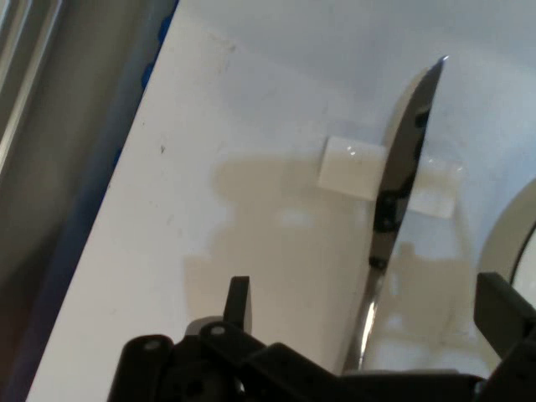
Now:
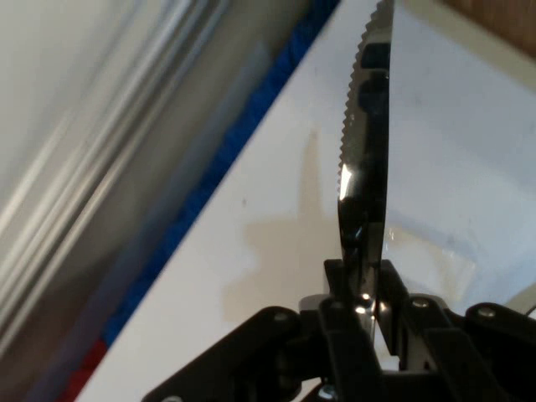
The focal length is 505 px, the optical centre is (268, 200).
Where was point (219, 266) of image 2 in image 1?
[152, 234]
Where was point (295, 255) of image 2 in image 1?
[239, 201]
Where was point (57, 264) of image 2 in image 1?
out of view
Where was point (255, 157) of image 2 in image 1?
[165, 88]
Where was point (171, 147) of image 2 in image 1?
[84, 103]
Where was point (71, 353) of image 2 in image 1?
[37, 352]
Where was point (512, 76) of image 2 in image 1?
out of view
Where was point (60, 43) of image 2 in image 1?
out of view
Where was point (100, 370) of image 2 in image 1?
[40, 384]
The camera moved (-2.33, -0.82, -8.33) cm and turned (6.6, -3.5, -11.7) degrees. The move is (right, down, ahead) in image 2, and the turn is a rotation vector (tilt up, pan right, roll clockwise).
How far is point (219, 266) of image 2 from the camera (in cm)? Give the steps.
In image 1: (152, 234)
Lens distortion: small
Corrected for the turn = (152, 234) rotated by (-6.6, 3.5, 11.7) degrees = (172, 271)
Disparity in x = 172 - 219 = -47 px
Pixels from centre = 172 - 268 = -96 px
Depth = (focal length * move right - pixels from centre * move ahead) / disparity = (505 * (-2.33) - (-96) * (-8.33)) / (-47) = (-1176.65 - 799.68) / (-47) = -1976.33 / (-47) = 42.0 cm
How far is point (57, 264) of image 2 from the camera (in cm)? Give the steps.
In image 1: out of view, so can't triangulate
Estimated depth: about 51.8 cm
